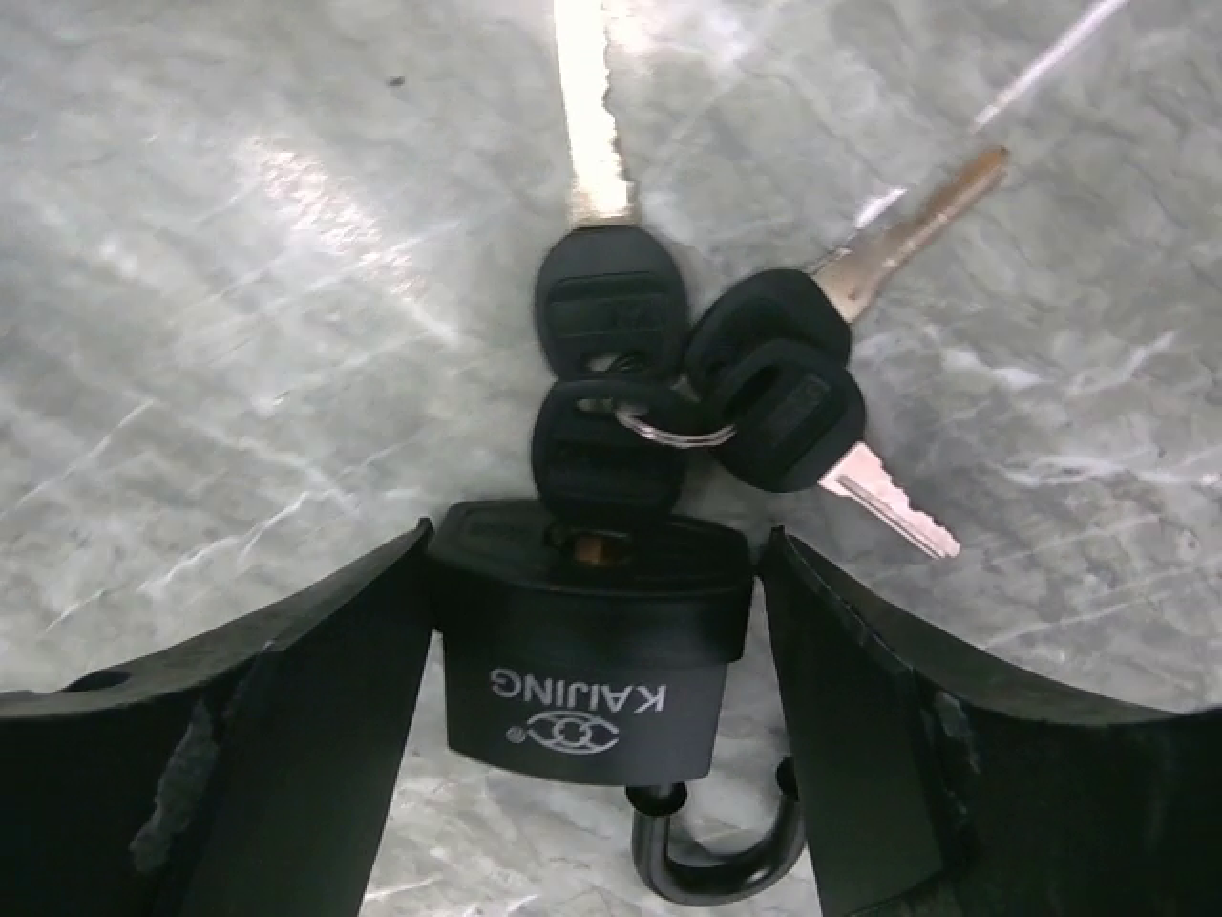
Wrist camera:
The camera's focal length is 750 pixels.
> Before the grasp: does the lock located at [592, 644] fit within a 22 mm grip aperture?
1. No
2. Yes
1
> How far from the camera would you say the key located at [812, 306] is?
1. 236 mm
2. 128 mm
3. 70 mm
2
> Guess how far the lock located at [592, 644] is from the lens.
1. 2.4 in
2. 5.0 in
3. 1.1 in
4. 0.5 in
2
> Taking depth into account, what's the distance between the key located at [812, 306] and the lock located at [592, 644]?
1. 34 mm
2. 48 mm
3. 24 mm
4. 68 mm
4
